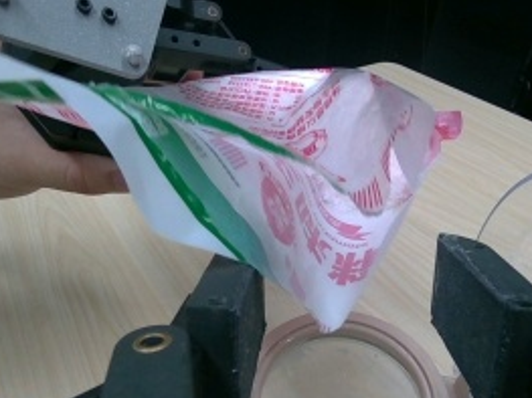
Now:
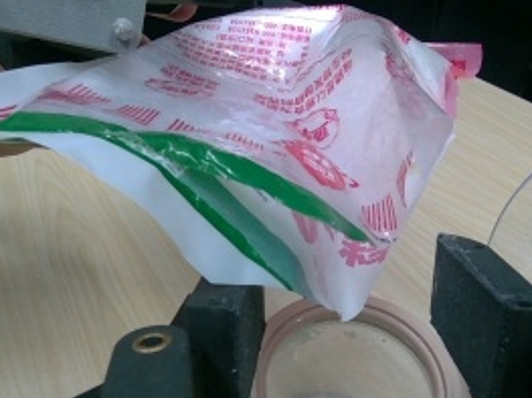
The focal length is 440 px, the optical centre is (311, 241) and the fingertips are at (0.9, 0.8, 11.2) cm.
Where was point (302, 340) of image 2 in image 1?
[296, 358]
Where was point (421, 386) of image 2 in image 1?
out of view
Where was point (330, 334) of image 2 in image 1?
[324, 351]
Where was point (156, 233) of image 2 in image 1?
[155, 255]
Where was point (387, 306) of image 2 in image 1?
[376, 322]
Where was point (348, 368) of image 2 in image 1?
[344, 384]
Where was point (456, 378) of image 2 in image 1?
[444, 389]
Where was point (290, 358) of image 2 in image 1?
[285, 376]
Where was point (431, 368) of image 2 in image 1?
[420, 381]
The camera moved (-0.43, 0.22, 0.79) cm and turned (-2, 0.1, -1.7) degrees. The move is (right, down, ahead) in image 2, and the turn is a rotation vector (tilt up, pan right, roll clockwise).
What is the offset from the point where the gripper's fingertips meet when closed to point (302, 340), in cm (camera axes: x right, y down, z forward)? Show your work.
Match in image 1: (296, 358)
Lens distortion: small
With the camera's turn undone = (296, 358) rotated by (2, -0.1, 1.7) degrees = (292, 341)
Parallax in x = 292 - 302 = -10 px
Pixels from centre = 292 - 311 = -19 px
Depth = (focal length * move right - pixels from centre * move ahead) / parallax = (440 * (-0.43) - (-19) * 0.79) / (-10) = (-189.2 - (-15.01)) / (-10) = -174.19 / (-10) = 17.4 cm
Right of the camera = (x - centre x) * depth / focal length = (302 - 311) * 17.4 / 440 = -0.4 cm
Down from the camera = (y - centre y) * depth / focal length = (340 - 241) * 17.4 / 440 = 3.9 cm
Offset = (right, down, depth) - fingertips = (-0.4, 3.9, 17.4) - (0.9, 0.8, 11.2) = (-1.3, 3.1, 6.2) cm
If I closed now, would that point be between the fingertips? no
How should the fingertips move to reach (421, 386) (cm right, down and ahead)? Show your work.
Match in image 1: out of view, so can't triangulate
Depth by eye: about 17.8 cm
Right of the camera = (x - centre x) * depth / focal length = (421 - 311) * 17.8 / 440 = 4.5 cm
Down from the camera = (y - centre y) * depth / focal length = (386 - 241) * 17.8 / 440 = 5.9 cm
Offset = (right, down, depth) - fingertips = (4.5, 5.9, 17.8) - (0.9, 0.8, 11.2) = (3.6, 5.1, 6.6) cm
If I closed now, would that point be between the fingertips? no
